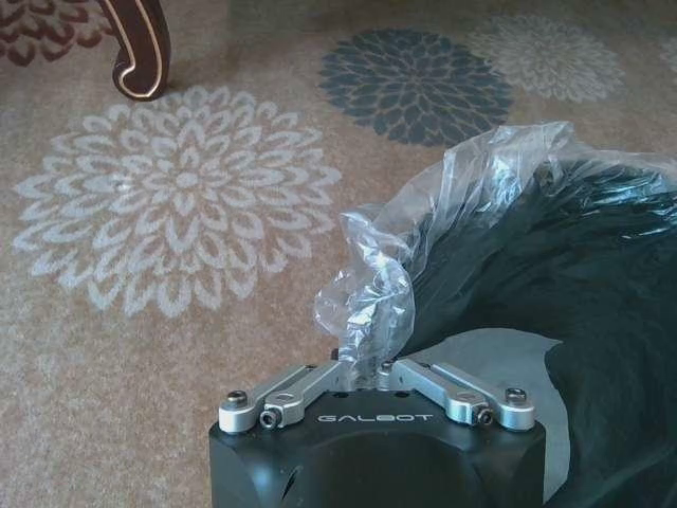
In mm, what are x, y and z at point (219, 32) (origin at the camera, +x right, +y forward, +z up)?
(-243, 835, 459)

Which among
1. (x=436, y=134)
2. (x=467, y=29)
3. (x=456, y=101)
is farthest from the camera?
(x=467, y=29)

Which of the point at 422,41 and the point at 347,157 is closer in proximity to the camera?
the point at 347,157

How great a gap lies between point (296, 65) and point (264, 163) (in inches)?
10.67

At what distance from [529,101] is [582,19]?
40.9 cm

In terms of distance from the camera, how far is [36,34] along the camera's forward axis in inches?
30.43

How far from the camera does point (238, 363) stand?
0.47 m

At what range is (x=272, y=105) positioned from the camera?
727 millimetres

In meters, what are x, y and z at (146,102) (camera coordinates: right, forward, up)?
(-0.328, 0.701, 0.267)

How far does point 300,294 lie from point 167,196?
0.816ft

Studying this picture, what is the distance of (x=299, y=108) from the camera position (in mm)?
729

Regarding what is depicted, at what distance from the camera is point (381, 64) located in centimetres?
82.6

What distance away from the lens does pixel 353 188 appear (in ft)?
2.09

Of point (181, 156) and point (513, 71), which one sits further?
point (513, 71)

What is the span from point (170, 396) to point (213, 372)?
0.05m

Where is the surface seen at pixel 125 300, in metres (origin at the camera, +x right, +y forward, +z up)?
(-0.261, 0.504, -0.049)

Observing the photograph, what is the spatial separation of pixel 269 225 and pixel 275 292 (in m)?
0.11

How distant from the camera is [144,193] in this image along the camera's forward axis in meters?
0.59

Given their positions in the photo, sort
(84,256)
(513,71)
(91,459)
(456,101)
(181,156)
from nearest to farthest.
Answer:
(91,459) → (84,256) → (181,156) → (456,101) → (513,71)

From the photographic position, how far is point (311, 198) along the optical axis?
0.62 m

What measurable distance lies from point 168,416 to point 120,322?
0.13m

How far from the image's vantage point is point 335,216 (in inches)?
23.93
